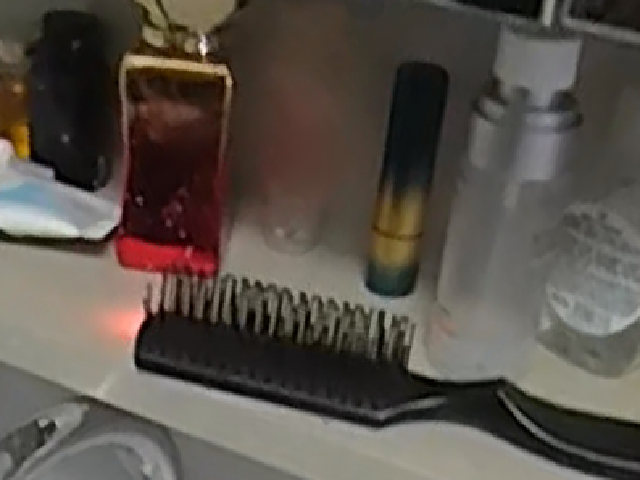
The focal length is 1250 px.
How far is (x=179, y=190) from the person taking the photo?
41.6 cm

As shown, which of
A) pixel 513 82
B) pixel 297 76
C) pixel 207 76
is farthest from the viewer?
pixel 297 76

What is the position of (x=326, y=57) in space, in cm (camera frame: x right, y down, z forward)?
(0.2, -6.3, 43.7)

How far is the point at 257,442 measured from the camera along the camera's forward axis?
14.55 inches

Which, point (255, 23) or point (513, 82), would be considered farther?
point (255, 23)

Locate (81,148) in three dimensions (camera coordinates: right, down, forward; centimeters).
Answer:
(-9.0, -3.4, 47.3)

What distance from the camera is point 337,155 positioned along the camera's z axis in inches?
17.82

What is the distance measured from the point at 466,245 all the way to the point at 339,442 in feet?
0.236

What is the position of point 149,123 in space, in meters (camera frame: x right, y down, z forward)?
(-0.055, -0.038, 0.407)

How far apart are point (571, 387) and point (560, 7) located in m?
0.159

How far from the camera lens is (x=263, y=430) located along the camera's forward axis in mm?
367

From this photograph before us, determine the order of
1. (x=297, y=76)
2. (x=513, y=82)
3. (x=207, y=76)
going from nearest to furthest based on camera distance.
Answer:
1. (x=513, y=82)
2. (x=207, y=76)
3. (x=297, y=76)

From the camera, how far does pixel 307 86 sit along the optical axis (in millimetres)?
441

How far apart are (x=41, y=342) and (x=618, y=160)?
18.9 cm

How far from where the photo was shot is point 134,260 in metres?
0.428

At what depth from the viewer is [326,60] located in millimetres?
438

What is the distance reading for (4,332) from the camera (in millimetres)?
402

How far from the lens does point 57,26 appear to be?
46.4 centimetres

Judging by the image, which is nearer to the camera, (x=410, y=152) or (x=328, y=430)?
(x=328, y=430)

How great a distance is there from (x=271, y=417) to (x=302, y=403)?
0.011m

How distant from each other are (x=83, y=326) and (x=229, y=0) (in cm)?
11.3

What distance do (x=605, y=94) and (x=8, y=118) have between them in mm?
235

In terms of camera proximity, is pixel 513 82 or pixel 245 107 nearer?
pixel 513 82
